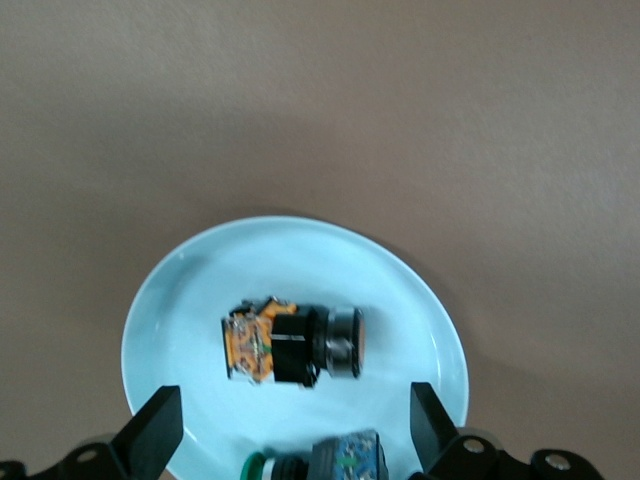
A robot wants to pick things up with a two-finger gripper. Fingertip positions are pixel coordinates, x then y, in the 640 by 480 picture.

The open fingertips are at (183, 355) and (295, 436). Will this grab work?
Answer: No

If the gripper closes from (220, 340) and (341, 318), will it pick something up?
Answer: No

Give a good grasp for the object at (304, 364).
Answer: [[309, 396], [314, 265]]

